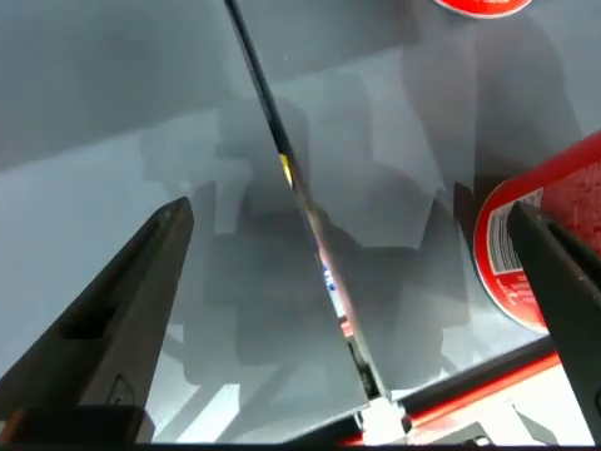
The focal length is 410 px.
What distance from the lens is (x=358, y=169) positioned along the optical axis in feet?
0.565

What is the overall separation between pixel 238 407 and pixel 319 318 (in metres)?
0.045

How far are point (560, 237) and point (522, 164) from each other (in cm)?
7.7

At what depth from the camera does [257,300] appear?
0.162m

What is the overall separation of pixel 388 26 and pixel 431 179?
0.238ft

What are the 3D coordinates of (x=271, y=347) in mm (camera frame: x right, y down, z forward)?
(-11, 48, 159)

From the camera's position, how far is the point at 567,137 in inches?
6.98

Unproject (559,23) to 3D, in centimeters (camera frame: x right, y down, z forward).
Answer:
(12.3, -9.6, 19.0)

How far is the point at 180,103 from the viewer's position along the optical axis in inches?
6.98

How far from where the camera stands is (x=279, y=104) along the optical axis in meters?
0.177

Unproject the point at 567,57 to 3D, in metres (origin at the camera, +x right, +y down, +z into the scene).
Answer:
(0.125, -0.079, 0.185)

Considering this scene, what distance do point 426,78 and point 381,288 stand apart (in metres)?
0.095

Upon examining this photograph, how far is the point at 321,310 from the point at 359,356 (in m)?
0.024

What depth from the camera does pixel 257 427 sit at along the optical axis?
153 millimetres

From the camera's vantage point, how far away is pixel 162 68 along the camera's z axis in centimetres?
18.0

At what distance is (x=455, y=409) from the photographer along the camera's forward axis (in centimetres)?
15.6

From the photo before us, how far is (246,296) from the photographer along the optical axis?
163mm

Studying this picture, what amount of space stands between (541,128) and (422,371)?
0.390ft
